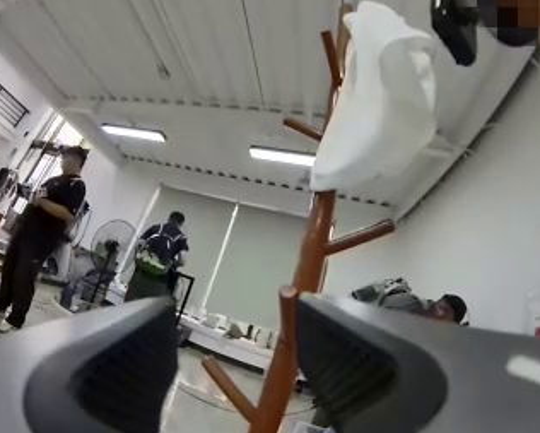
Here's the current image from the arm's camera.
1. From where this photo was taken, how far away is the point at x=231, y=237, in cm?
~433.8 centimetres
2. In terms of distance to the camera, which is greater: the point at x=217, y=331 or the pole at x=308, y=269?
the point at x=217, y=331
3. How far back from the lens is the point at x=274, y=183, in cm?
~428.9 centimetres
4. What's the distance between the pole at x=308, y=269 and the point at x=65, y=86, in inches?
~175.5 inches
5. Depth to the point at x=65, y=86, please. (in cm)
~284.2 centimetres
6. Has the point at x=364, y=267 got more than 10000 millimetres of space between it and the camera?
no
